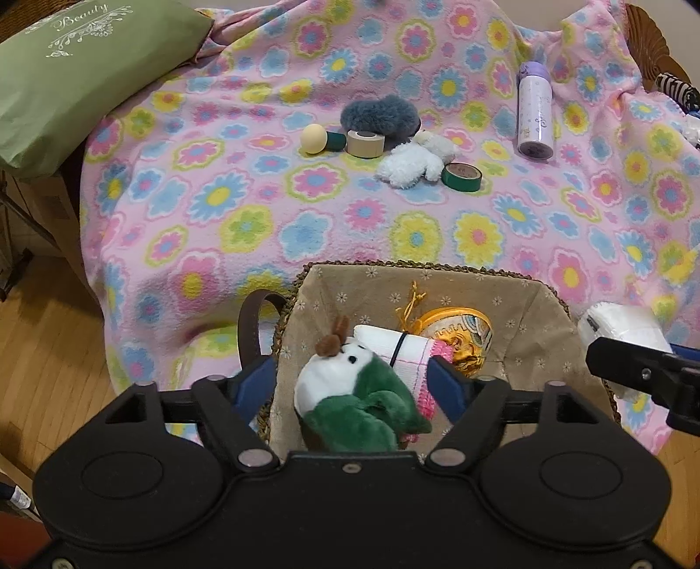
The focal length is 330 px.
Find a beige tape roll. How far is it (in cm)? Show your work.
Position in the image: (365, 142)
Edges: (346, 143), (384, 146)
Size in the image = sqrt((384 - 346)^2 + (146 - 143)^2) = 38 px
Physical size ≈ 4.8 cm
Distance from the camera = focal length * physical size / size in the image = 330 * 4.8 / 38 = 41.7 cm
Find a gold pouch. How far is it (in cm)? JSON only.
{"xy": [460, 333], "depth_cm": 24.5}
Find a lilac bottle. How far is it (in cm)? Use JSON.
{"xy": [535, 112], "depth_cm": 42.5}
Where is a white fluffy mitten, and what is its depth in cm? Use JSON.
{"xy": [414, 162], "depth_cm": 35.4}
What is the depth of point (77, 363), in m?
0.723
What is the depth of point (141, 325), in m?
0.275
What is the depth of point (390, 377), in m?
0.173
